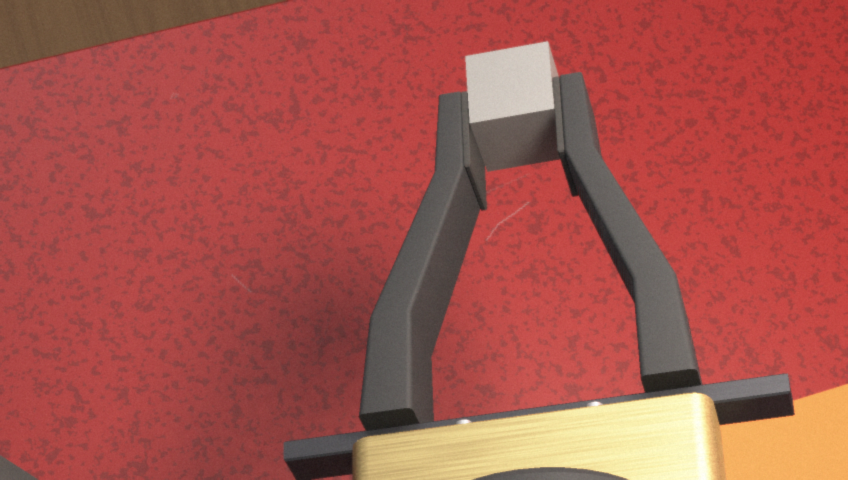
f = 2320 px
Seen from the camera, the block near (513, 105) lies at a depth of 65 cm.
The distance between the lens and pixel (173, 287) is 80 cm.
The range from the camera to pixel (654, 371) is 59 cm.
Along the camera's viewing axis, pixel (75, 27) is 184 cm out.
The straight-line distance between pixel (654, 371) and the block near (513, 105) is 10 cm.
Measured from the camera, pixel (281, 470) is 77 cm away.
